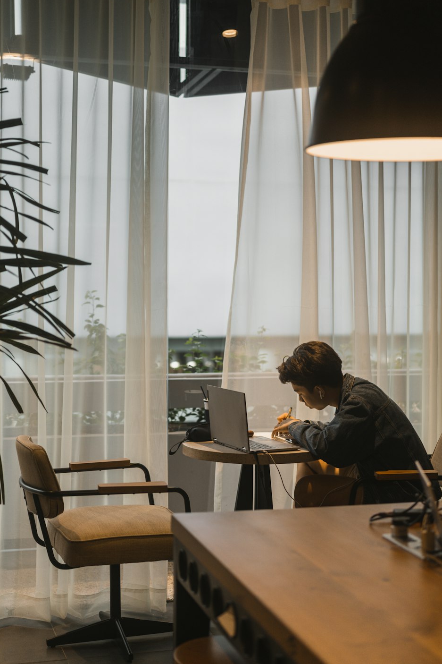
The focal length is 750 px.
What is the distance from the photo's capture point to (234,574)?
4.64 feet

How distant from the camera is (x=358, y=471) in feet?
11.0

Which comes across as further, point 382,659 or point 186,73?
point 186,73

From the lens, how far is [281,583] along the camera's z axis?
1367mm

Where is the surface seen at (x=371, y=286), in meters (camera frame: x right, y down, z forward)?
(0.83, -0.25, 4.13)

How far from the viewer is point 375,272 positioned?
163 inches

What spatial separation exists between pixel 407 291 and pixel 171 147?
157 centimetres

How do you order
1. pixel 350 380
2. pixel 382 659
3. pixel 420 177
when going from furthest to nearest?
pixel 420 177 > pixel 350 380 > pixel 382 659

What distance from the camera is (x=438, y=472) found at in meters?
3.40

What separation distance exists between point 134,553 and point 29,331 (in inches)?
42.6

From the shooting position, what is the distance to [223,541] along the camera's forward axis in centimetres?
163

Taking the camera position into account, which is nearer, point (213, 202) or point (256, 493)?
point (256, 493)

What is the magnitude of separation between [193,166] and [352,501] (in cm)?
217

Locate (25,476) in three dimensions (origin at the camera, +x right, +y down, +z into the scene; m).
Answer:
(-0.82, 0.60, 3.13)

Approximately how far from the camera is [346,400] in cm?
330

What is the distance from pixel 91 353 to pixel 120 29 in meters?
1.63

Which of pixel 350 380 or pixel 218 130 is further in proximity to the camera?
pixel 218 130

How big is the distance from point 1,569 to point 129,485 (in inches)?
38.0

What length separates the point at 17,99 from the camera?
364cm

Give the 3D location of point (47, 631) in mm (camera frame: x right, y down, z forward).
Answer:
(-805, 1392, 3482)

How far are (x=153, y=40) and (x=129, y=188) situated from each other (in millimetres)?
755

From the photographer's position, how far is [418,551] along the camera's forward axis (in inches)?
63.2

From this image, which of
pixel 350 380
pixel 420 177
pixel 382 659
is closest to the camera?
pixel 382 659
